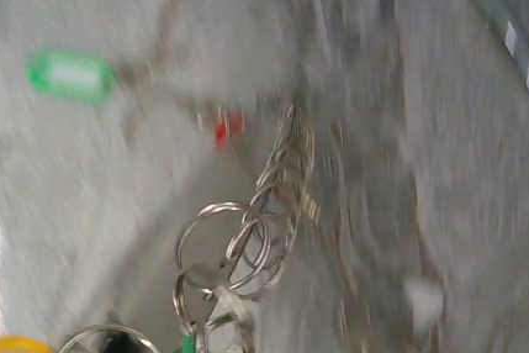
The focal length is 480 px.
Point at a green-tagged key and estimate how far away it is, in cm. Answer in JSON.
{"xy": [64, 74], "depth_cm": 26.2}
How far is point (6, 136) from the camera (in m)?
0.25
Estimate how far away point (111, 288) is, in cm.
23.0
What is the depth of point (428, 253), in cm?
23.1
